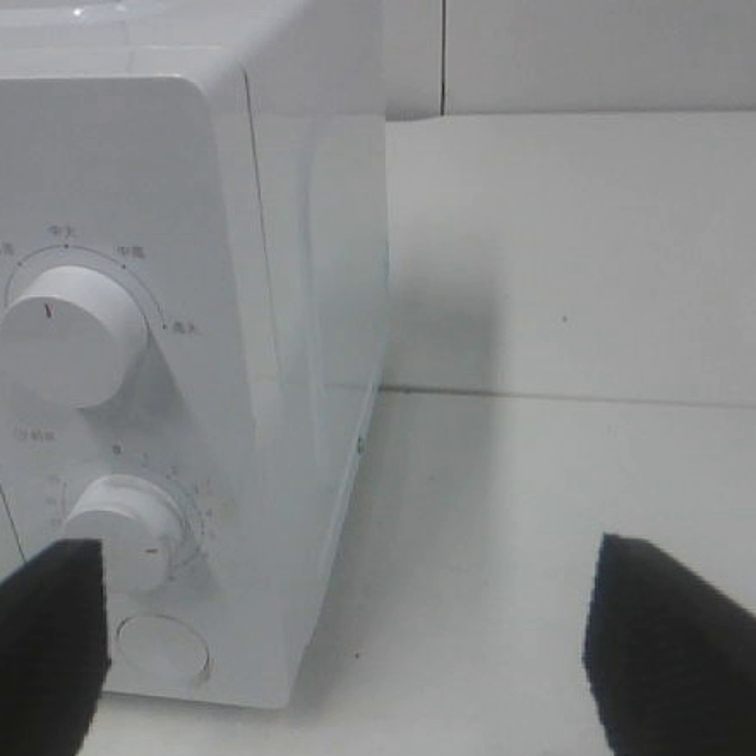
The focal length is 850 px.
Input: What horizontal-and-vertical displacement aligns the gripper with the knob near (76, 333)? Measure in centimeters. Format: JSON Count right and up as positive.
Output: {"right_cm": -7.1, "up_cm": 0.0}
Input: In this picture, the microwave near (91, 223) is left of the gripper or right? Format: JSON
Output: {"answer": "left"}
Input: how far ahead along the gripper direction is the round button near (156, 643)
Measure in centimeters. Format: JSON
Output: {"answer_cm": 16.4}
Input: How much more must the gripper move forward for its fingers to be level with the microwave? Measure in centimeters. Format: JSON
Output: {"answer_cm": 13.2}
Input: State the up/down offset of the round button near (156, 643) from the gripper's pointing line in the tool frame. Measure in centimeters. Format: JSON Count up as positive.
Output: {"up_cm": -13.5}
